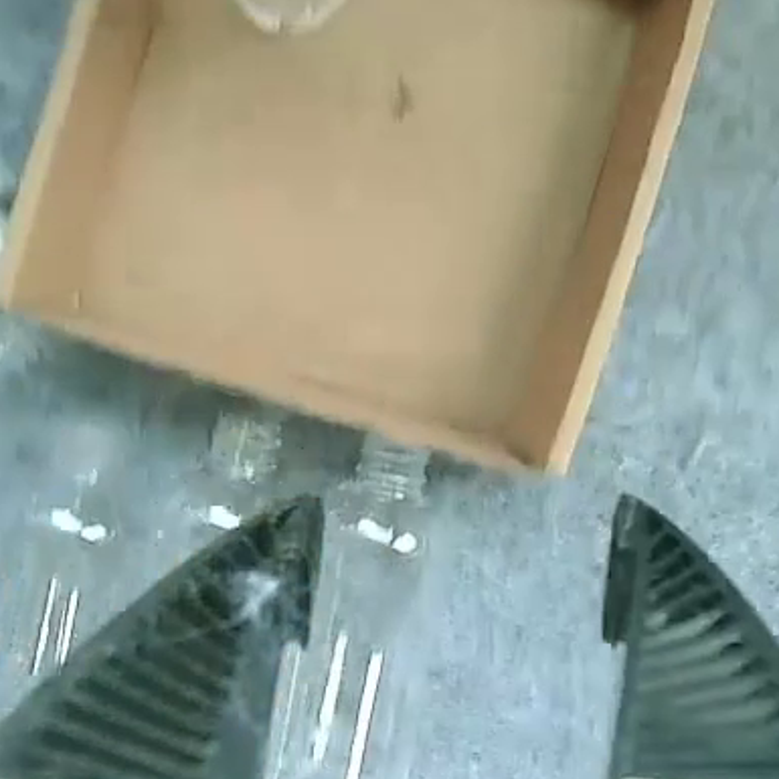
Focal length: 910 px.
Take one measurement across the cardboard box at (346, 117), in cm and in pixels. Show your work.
Real span ≈ 15.3 cm
Edge pixels: (68, 34), (649, 209)
Span in pixels = √((649 - 68)² + (209 - 34)²) = 607 px
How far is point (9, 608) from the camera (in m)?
0.27
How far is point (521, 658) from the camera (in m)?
0.28
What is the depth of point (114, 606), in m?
0.27
